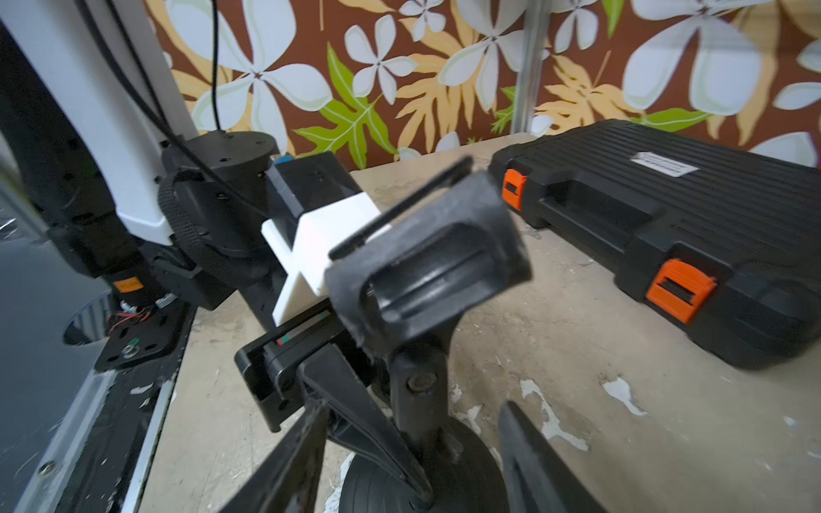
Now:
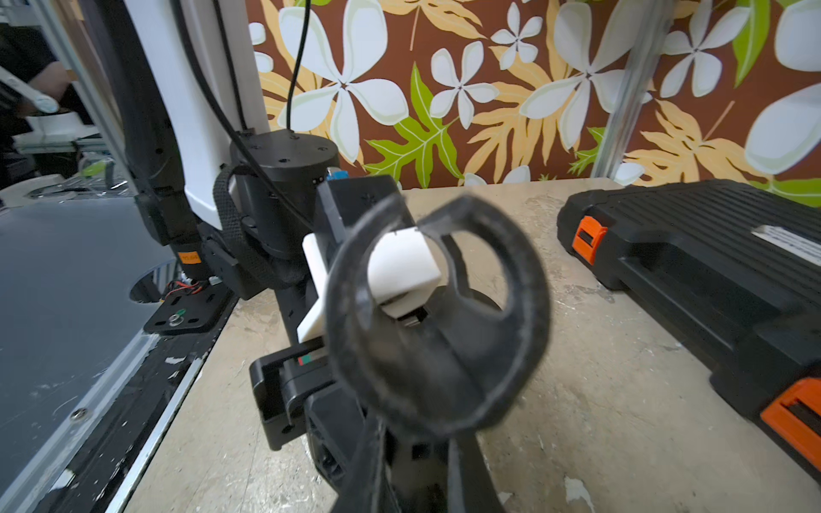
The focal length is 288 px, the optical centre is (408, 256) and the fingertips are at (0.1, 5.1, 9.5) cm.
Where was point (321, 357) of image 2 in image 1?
[300, 333]
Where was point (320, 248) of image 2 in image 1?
[280, 229]
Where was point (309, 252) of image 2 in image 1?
[270, 237]
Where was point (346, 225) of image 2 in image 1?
[300, 200]
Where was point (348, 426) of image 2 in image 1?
[342, 380]
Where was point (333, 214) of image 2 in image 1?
[286, 193]
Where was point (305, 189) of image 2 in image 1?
[252, 184]
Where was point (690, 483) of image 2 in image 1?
[606, 357]
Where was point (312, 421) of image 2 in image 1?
[307, 385]
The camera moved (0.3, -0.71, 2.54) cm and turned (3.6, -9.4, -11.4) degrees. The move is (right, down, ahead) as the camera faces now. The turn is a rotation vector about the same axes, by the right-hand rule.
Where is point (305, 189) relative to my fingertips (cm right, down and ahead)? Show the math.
Same point in image 1: (252, 184)
Lens distortion: small
Corrected for the turn = (252, 184) rotated by (-3.6, 9.4, 11.4) degrees = (324, 184)
Disparity in x = 324 - 305 = 19 px
Pixels from centre = 324 - 408 = -84 px
Depth = (focal length * move right - pixels from centre * move ahead) / disparity = (288 * 0.3 - (-84) * 2.54) / 19 = (86.4 - (-213.36)) / 19 = 299.76 / 19 = 15.8 cm
Right of the camera: about -5.6 cm
Down from the camera: about -3.4 cm
Offset = (right, down, depth) - fingertips = (-5.6, -3.4, 15.8) - (0.1, 5.1, 9.5) = (-5.7, -8.5, 6.3) cm
Between the fingers? no
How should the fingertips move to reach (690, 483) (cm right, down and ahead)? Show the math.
Same point in image 1: (606, 357)
Lens distortion: small, but non-square pixels can throw off triangulation
Depth by eye: about 20.1 cm
Right of the camera: about 19.7 cm
Down from the camera: about 14.8 cm
Offset = (right, down, depth) - fingertips = (19.7, 14.8, 20.1) - (0.1, 5.1, 9.5) = (19.6, 9.7, 10.6) cm
Between the fingers? no
